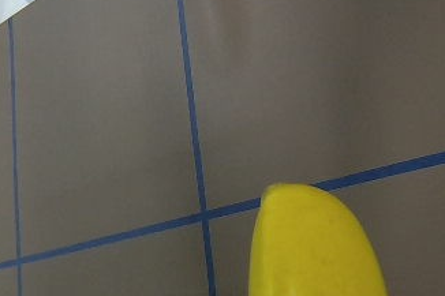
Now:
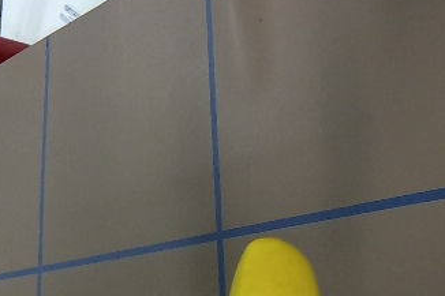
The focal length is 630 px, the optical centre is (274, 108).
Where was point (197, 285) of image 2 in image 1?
[183, 269]
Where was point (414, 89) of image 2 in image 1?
[401, 50]
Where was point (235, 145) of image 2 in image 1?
[215, 120]
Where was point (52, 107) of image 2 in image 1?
[20, 92]
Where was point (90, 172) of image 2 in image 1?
[65, 158]
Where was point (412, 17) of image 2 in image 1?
out of view
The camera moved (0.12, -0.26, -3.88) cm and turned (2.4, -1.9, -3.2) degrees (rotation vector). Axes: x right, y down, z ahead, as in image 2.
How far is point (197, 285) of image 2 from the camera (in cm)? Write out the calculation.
Same point in image 1: (183, 269)
Lens distortion: small
Corrected for the turn = (183, 269) rotated by (-2.4, 1.9, 3.2) degrees = (194, 292)
Disparity in y = 292 - 285 = 7 px, too small to triangulate
Depth ≈ 76.0 cm
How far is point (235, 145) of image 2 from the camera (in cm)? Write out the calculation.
Same point in image 1: (215, 120)
Lens distortion: small
Corrected for the turn = (215, 120) rotated by (-2.4, 1.9, 3.2) degrees = (235, 144)
Disparity in y = 144 - 145 = -1 px, too small to triangulate
Depth ≈ 76.1 cm
